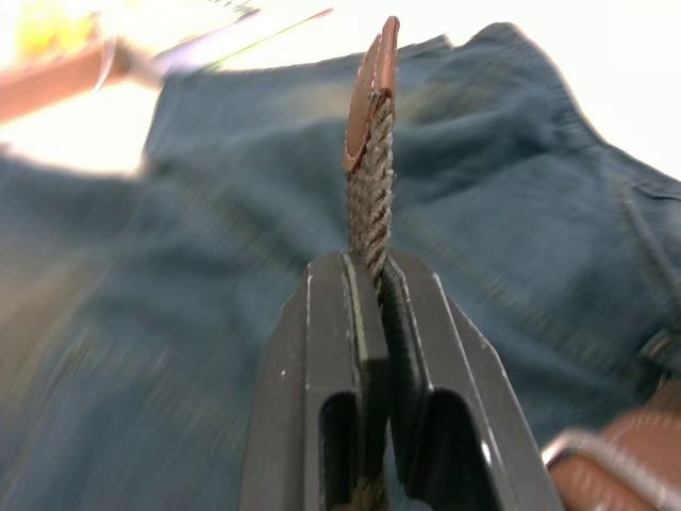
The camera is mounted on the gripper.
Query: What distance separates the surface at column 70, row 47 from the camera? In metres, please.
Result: 0.413
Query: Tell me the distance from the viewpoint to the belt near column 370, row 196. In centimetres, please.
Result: 8.6
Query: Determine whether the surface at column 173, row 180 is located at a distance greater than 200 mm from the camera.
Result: Yes
